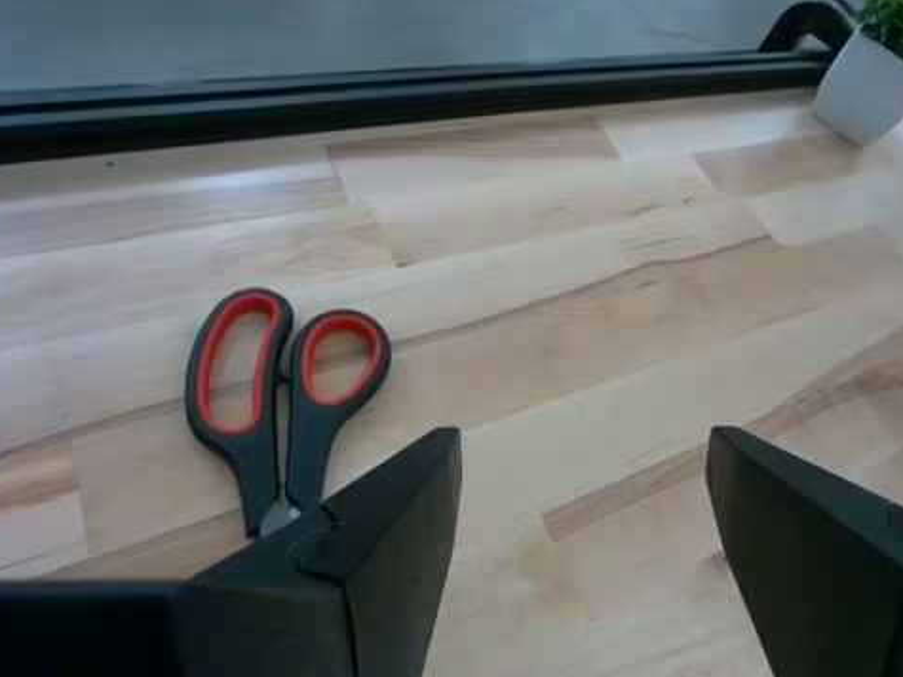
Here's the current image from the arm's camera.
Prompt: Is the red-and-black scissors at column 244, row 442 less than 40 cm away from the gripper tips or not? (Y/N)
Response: Y

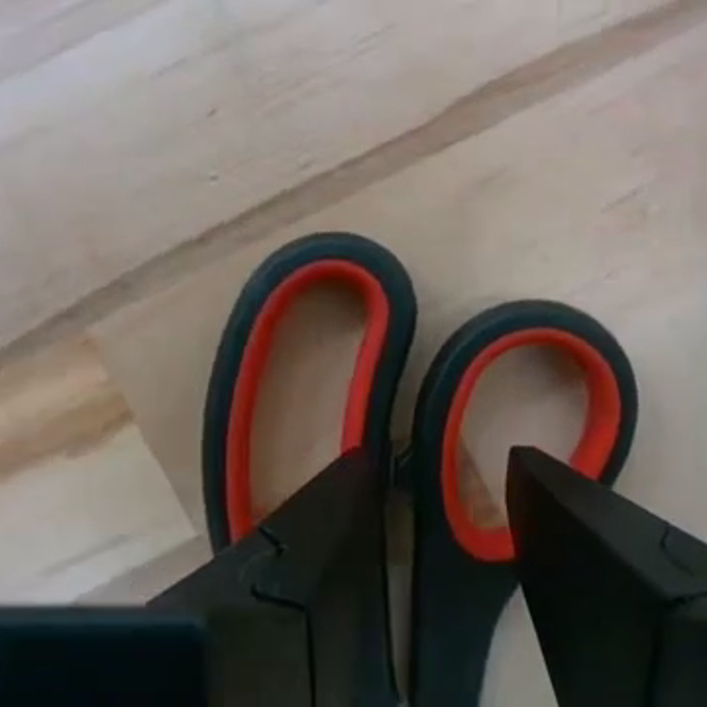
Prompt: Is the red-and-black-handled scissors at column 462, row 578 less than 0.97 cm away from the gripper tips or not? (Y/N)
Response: N

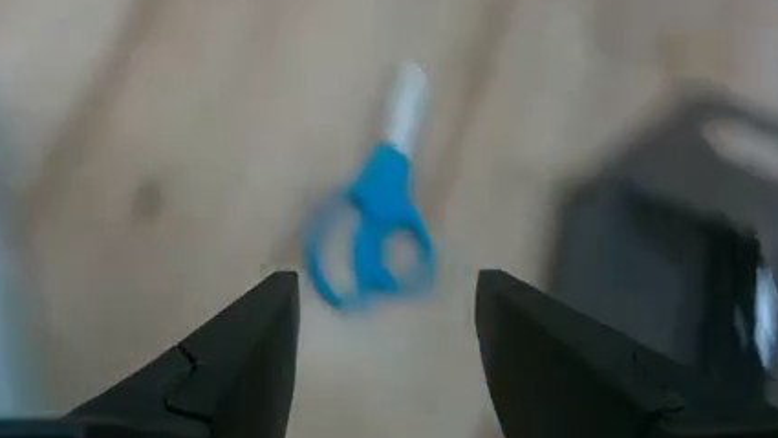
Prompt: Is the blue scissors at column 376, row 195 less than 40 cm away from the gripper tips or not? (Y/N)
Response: Y

